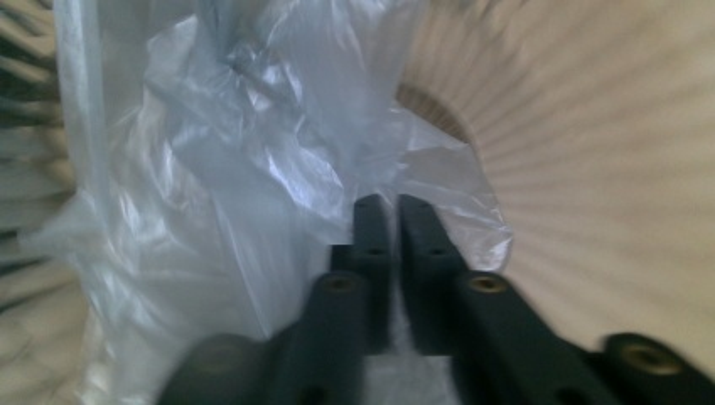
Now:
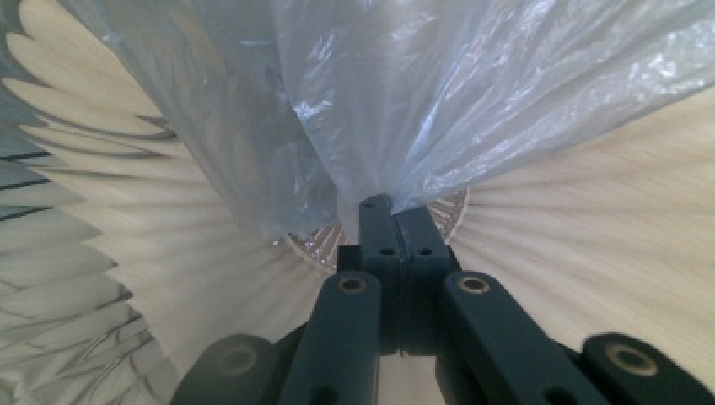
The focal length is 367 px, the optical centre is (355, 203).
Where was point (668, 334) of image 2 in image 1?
out of view
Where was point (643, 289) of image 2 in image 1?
out of view
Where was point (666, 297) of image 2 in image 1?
out of view
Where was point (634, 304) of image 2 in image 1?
out of view
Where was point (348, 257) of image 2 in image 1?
on the gripper
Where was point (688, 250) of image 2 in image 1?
out of view
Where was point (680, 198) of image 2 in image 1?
out of view
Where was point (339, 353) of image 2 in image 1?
on the gripper
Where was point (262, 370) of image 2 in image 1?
on the gripper
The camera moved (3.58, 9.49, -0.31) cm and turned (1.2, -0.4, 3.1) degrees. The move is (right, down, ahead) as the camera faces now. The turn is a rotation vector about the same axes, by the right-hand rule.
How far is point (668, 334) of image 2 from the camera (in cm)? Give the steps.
In image 1: out of view, so can't triangulate
Depth by eye ≈ 28.5 cm
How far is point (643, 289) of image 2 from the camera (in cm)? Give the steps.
In image 1: out of view, so can't triangulate
Depth by eye ≈ 28.6 cm
